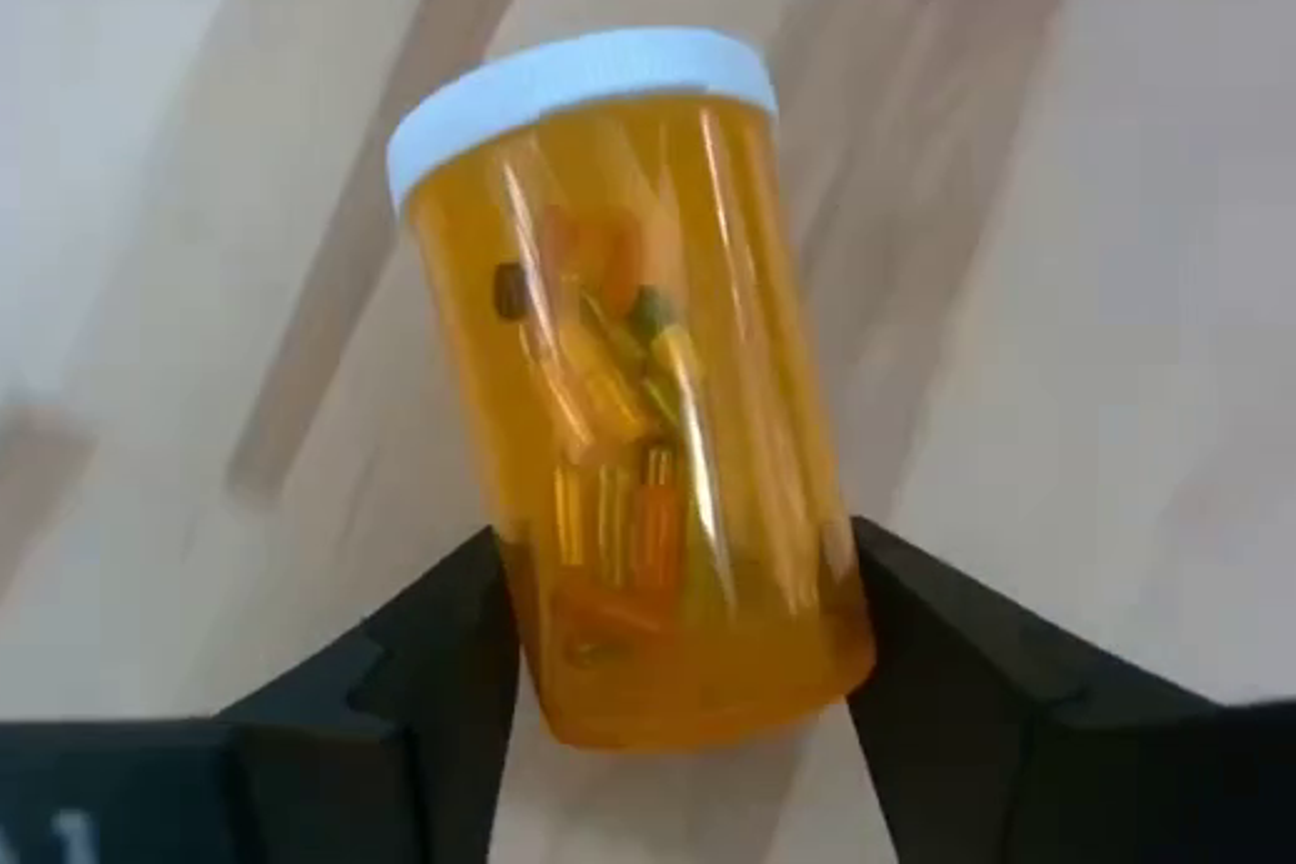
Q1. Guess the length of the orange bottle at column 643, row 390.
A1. 72 mm

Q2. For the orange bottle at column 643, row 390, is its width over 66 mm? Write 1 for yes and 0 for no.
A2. 0

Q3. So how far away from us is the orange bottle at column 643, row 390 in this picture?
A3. 80 mm

